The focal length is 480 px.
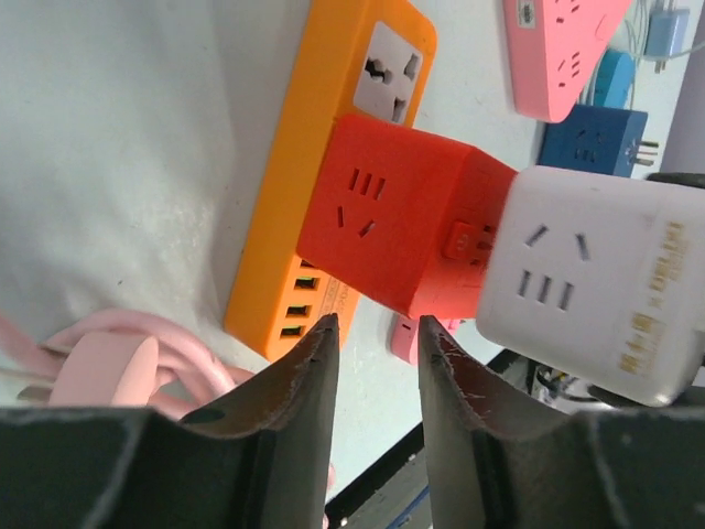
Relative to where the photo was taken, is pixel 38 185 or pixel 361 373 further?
pixel 361 373

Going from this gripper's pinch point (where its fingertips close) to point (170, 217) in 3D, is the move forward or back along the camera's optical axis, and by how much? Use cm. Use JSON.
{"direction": "forward", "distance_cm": 3.4}

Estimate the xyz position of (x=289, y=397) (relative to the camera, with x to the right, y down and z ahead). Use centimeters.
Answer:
(-1.1, 2.3, 8.4)

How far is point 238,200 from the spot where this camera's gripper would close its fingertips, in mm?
89

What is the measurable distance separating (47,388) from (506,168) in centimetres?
16.3

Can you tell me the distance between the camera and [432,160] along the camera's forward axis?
0.149 metres

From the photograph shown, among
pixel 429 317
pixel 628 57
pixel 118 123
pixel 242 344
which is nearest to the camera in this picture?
pixel 429 317

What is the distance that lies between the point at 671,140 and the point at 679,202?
71.5cm

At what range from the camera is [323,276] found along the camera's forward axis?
0.205 meters

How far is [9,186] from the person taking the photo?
0.146 metres

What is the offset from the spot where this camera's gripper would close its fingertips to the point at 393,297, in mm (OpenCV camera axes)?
(5, -9, 5)

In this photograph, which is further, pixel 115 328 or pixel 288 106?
pixel 288 106

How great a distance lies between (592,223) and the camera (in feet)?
0.406

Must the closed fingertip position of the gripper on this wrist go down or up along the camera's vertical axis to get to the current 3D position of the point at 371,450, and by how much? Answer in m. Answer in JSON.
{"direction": "down", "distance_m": 0.115}

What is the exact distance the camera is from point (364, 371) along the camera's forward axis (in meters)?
0.305

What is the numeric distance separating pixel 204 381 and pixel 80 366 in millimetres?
55

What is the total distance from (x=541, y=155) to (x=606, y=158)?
53mm

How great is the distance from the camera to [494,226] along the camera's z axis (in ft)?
0.549

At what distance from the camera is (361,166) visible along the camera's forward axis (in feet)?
0.549

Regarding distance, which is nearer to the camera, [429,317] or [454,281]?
[429,317]

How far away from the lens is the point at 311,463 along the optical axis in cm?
9.2

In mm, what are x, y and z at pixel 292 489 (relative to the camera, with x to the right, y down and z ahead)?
(-9, 34, 73)

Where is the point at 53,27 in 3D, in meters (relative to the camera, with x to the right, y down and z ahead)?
(-0.085, -0.068, 0.141)

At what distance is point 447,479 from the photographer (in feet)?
0.267

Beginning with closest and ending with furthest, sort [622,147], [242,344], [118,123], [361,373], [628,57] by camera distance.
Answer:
[118,123] < [242,344] < [361,373] < [622,147] < [628,57]

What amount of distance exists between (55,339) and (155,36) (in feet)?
0.348

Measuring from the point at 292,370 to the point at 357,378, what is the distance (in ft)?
0.688
